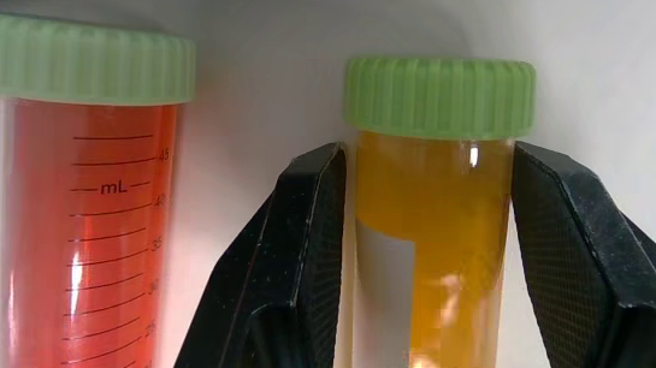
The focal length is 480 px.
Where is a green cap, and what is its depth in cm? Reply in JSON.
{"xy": [405, 98], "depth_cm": 8.6}
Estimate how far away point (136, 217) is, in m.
0.097
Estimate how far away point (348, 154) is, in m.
0.102
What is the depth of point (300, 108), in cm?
10.2
